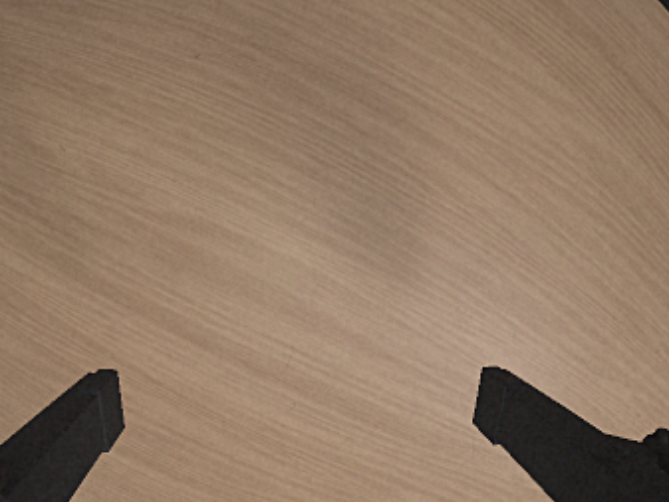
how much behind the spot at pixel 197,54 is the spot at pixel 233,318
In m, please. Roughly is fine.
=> 0.03 meters
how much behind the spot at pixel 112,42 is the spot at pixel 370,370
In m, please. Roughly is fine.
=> 0.04 meters
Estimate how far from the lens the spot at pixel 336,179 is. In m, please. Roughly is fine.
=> 0.14 meters
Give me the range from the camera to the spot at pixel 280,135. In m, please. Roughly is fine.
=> 0.14 meters
